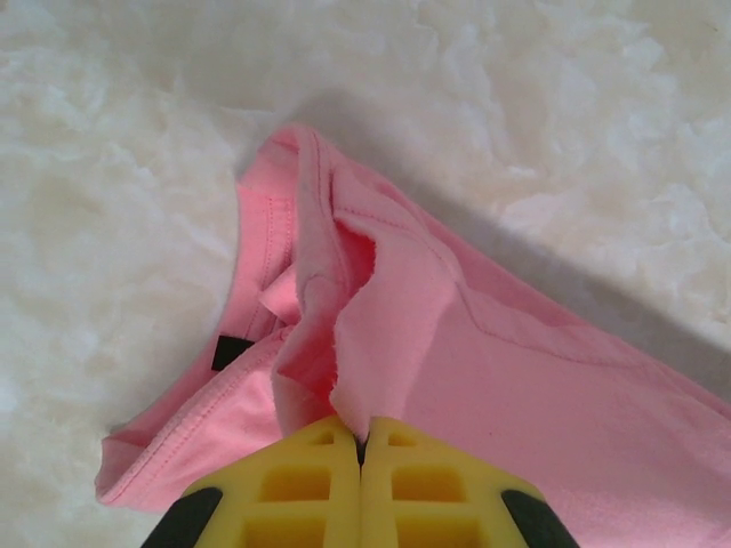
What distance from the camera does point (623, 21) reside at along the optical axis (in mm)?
215

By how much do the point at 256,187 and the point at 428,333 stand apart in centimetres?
10.1

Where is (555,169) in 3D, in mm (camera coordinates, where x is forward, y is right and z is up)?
(218, 97, 53)

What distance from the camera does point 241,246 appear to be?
20.1 centimetres

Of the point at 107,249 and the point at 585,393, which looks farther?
the point at 585,393

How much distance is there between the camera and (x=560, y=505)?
21.4 centimetres

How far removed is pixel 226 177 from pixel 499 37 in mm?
142

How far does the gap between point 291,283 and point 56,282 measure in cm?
10.2

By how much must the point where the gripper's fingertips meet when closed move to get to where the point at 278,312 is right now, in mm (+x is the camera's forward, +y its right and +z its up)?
(106, -36, 19)

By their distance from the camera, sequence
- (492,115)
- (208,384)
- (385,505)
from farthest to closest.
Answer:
(492,115) → (208,384) → (385,505)

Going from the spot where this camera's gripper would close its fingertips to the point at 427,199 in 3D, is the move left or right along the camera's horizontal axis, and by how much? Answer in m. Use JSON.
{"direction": "right", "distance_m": 0.032}

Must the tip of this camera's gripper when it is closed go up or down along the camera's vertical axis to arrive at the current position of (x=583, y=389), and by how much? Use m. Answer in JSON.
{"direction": "down", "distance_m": 0.022}

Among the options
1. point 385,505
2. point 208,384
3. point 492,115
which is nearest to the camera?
point 385,505

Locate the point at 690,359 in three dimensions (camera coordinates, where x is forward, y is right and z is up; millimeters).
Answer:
(239, 179, -44)

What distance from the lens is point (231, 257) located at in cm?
20.1

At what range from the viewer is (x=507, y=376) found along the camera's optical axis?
0.216 m

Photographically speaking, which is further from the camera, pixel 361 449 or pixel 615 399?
pixel 615 399

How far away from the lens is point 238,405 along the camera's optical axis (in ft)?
0.636

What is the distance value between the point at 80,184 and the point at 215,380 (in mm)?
102

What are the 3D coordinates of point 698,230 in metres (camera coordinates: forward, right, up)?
(0.232, 0.178, 0.025)

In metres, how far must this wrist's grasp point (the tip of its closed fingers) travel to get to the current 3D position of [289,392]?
0.029

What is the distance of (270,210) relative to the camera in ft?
0.654

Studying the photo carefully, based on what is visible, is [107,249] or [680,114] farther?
[680,114]

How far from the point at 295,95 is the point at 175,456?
0.538 ft

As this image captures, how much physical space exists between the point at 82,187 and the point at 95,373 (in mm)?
82

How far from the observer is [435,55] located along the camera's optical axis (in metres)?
0.205

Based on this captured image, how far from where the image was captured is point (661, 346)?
0.236 meters
